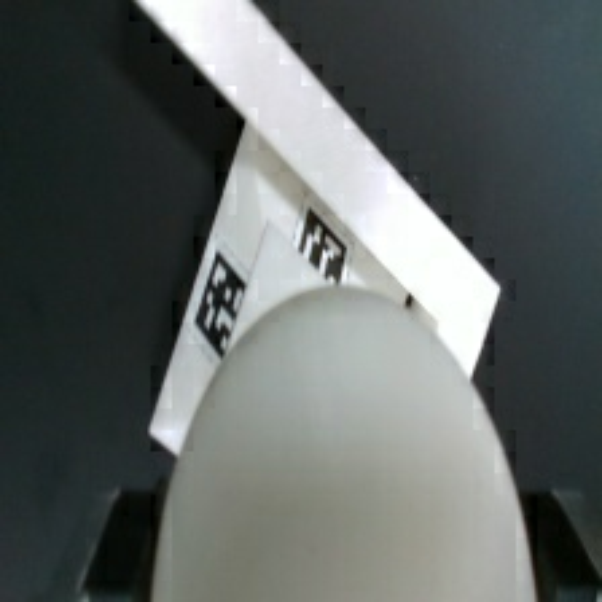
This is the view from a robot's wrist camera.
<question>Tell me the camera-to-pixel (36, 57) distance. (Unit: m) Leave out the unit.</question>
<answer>0.174</answer>
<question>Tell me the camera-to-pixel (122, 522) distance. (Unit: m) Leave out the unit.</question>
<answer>0.080</answer>
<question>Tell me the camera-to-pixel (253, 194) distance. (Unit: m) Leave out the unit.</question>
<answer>0.179</answer>
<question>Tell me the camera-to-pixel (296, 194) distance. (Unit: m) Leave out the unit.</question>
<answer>0.181</answer>
